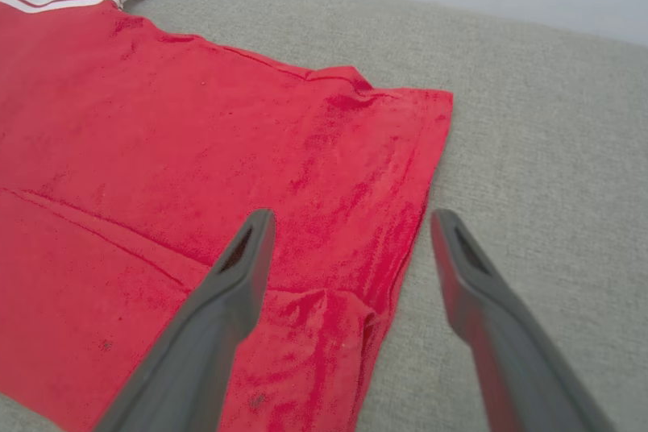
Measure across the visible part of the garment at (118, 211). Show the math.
Physical size ≈ 25.3 cm
Endpoints: (36, 411), (192, 35)
Size in pixels = √((192 − 36)² + (411 − 35)²) = 407 px
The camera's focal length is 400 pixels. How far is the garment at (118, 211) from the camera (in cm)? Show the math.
Depth = focal length × physical size ÷ size in pixels = 400 × 25.3 ÷ 407 = 24.9 cm
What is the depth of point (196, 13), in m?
0.329
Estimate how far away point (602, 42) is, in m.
0.333
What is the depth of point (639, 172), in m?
0.241
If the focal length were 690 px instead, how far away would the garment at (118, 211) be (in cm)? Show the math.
Depth = focal length × physical size ÷ size in pixels = 690 × 25.3 ÷ 407 = 42.9 cm
